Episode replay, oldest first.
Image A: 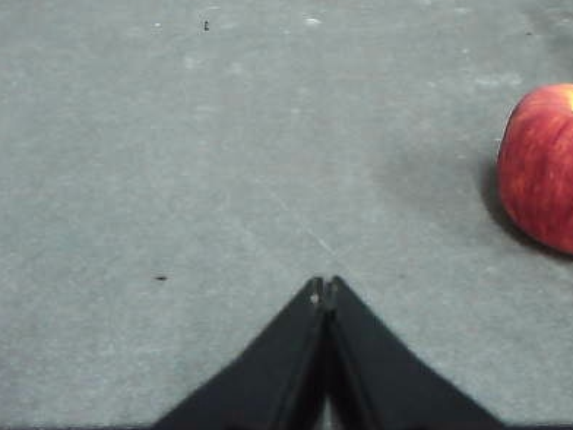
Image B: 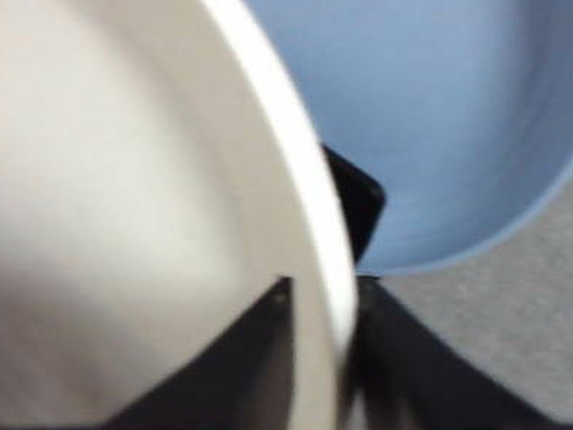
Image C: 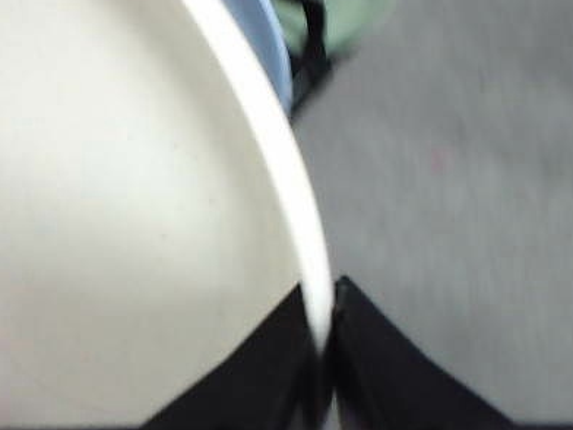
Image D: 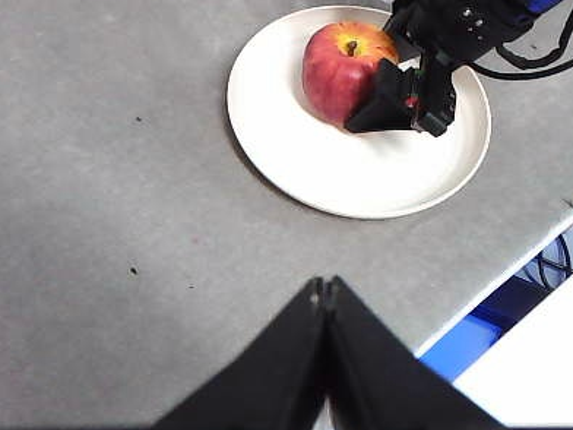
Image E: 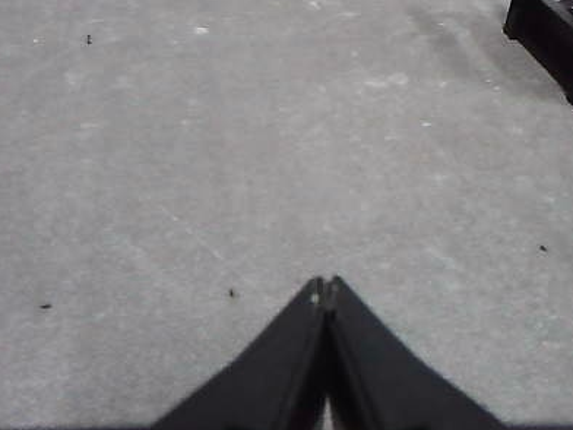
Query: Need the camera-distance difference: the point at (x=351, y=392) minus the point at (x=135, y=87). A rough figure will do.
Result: -31 centimeters
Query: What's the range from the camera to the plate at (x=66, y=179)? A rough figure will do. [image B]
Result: 18 centimeters
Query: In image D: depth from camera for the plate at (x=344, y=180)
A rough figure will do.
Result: 48 centimeters
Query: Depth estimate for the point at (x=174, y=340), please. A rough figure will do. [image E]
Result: 26 centimeters
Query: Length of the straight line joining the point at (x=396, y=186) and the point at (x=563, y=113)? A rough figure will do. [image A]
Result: 9 centimeters
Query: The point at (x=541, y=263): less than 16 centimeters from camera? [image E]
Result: nope
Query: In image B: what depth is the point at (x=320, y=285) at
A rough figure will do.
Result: 12 centimeters
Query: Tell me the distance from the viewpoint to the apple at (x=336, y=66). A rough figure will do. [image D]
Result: 46 centimeters
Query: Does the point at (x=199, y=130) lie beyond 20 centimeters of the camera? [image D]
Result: yep
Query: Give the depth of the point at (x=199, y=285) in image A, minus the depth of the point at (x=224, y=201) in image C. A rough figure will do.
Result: 13 centimeters
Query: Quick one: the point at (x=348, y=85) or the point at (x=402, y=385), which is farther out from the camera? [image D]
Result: the point at (x=348, y=85)
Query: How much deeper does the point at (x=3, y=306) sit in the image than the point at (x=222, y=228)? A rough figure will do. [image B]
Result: 4 centimeters
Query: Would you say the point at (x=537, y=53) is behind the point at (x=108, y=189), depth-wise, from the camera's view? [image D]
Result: yep
